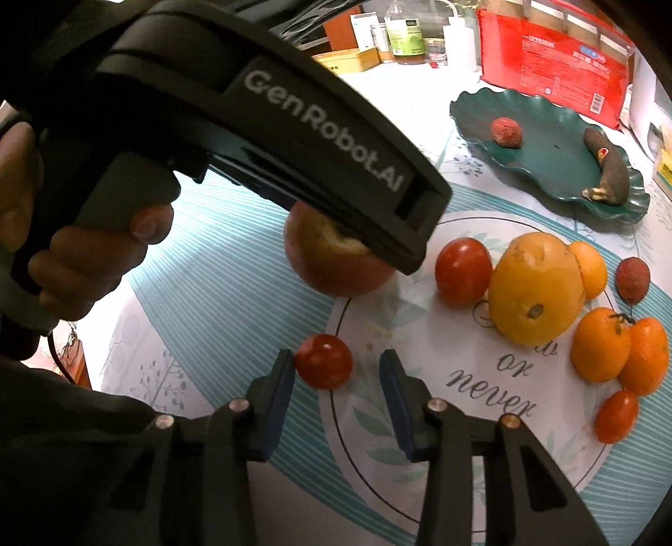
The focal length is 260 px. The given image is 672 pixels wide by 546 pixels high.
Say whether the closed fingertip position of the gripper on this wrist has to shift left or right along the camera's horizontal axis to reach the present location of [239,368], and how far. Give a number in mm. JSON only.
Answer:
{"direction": "left", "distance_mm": 63}

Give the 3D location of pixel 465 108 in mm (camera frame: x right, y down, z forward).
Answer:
(141, -197, 203)

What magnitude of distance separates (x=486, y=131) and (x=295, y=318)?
256 mm

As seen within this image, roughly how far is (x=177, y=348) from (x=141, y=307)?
92 millimetres

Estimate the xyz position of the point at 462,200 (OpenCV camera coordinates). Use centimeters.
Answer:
(9.4, -6.6, 16.7)

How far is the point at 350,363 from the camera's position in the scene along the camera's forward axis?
120mm

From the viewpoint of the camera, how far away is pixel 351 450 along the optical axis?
0.111 metres

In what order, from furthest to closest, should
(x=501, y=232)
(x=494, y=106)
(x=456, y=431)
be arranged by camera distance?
(x=494, y=106), (x=501, y=232), (x=456, y=431)

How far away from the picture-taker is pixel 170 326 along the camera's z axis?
0.606 ft

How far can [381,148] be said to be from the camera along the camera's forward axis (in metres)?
0.045

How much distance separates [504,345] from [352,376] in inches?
3.33

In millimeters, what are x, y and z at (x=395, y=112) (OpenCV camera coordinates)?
(73, -220, 259)

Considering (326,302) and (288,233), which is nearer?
(288,233)

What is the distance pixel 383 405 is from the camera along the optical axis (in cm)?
11.9

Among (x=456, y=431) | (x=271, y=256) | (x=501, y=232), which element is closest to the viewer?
(x=456, y=431)

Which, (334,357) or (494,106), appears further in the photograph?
(494,106)

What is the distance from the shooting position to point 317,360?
0.115 meters

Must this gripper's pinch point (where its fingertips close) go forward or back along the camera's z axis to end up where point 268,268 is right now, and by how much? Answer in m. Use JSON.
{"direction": "forward", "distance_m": 0.053}

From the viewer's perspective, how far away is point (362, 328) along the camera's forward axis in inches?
5.61

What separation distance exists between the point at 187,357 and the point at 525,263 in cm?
21.5

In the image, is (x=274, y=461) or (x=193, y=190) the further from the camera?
(x=193, y=190)

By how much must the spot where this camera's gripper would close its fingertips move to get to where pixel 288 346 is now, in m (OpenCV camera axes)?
(-0.030, -0.002, 0.019)

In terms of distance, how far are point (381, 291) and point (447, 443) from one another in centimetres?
10.2

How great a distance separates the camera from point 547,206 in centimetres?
14.4

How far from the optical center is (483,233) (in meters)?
0.150

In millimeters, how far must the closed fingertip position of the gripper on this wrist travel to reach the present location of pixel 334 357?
15
